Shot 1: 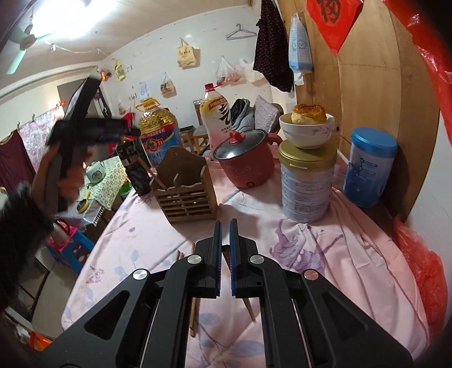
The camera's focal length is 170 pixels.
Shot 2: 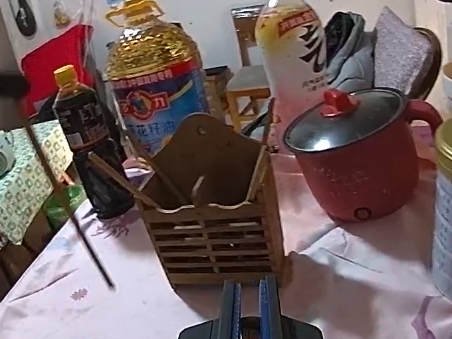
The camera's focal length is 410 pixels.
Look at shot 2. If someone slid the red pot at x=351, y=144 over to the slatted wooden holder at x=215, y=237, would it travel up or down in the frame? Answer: down
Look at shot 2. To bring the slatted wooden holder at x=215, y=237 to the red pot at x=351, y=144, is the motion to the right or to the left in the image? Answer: right
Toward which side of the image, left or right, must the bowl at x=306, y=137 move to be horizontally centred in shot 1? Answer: left
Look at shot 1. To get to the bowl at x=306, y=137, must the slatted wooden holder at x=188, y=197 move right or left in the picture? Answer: right
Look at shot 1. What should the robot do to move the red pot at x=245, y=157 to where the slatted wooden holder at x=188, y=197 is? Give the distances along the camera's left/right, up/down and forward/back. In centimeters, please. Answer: 14.2 centimetres left, 10.1 centimetres down, 2.4 centimetres back
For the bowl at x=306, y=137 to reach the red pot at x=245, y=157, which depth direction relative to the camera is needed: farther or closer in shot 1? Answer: farther
